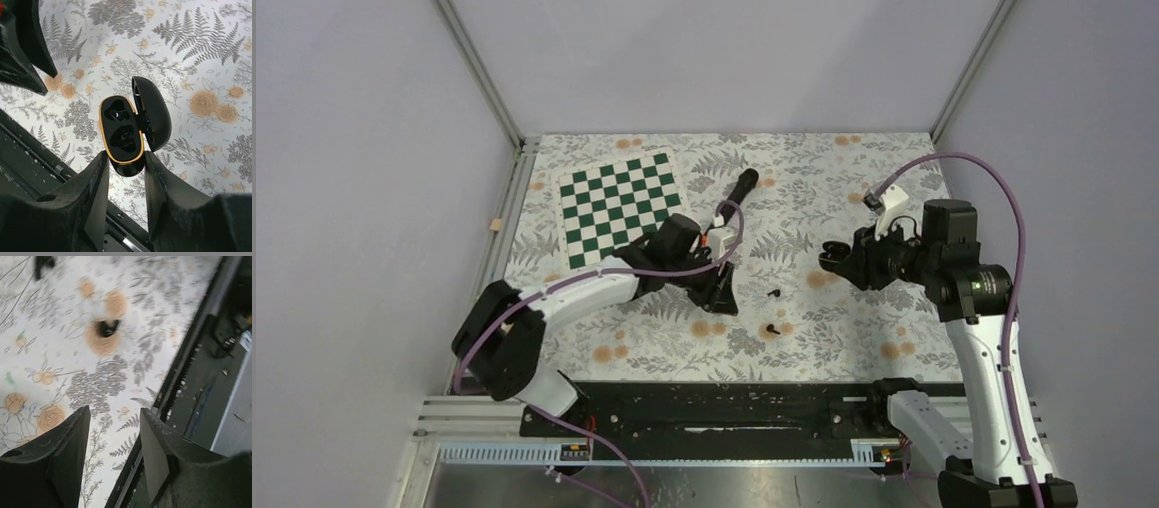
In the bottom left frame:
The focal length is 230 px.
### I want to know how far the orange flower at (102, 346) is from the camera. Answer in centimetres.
25.6 centimetres

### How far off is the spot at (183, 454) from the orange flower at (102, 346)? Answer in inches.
7.8 inches

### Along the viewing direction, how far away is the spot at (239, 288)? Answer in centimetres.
37.5 centimetres

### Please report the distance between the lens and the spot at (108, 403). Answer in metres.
0.266 metres

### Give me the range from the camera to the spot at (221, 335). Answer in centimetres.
36.7 centimetres

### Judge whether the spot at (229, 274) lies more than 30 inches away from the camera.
no

